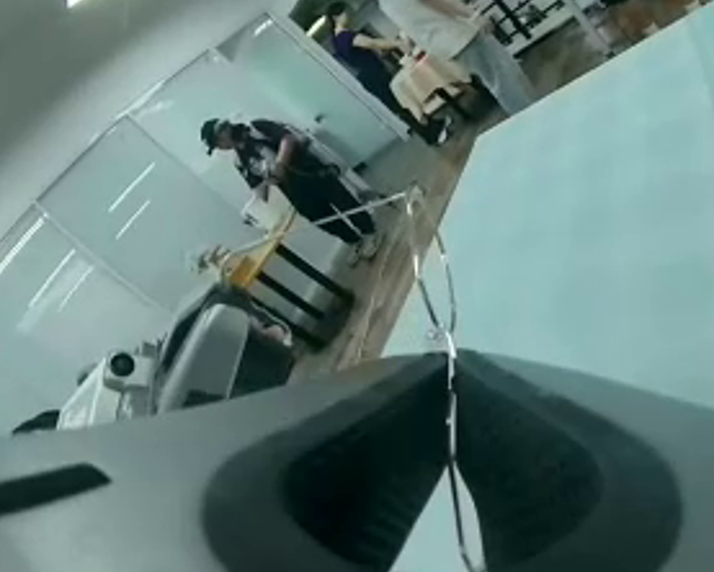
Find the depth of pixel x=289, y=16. Somewhere near 3884 millimetres.
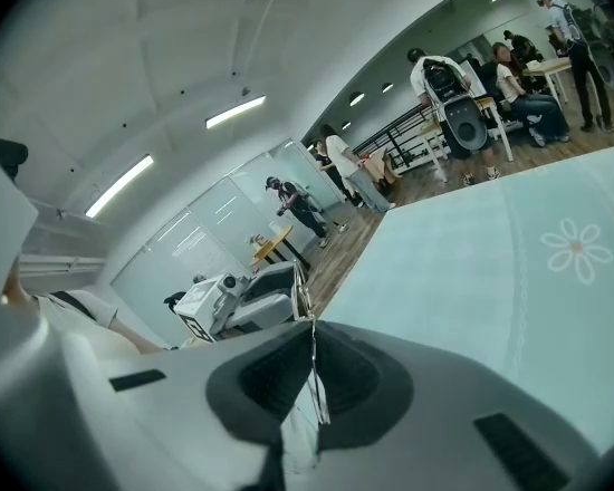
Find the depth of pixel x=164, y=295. Somewhere near 2678 millimetres.
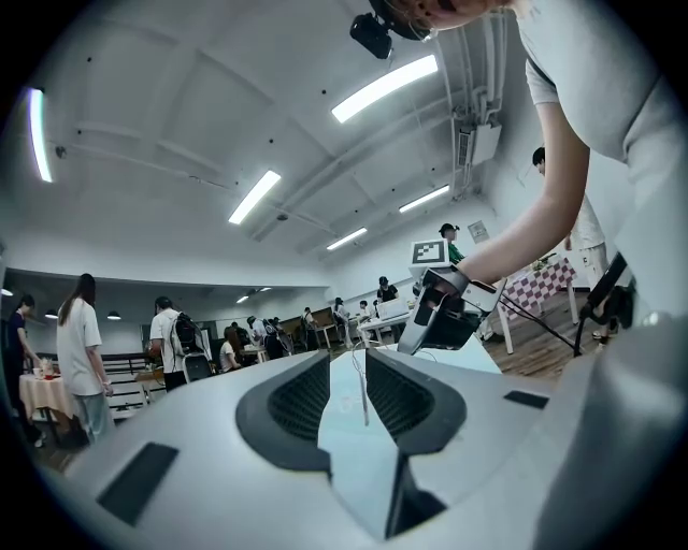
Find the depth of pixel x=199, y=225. Somewhere near 2785 millimetres.
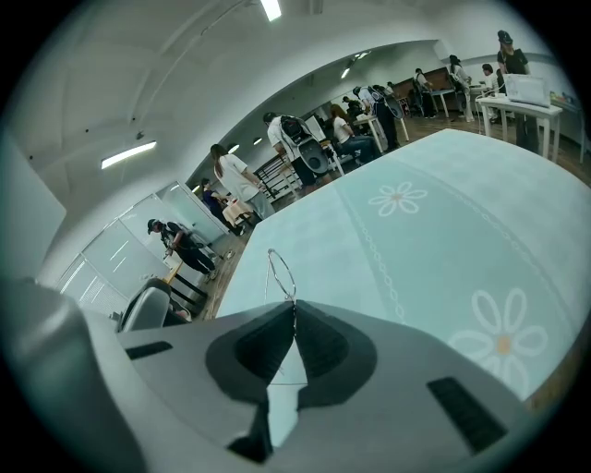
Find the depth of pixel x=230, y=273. Somewhere near 2246 millimetres.
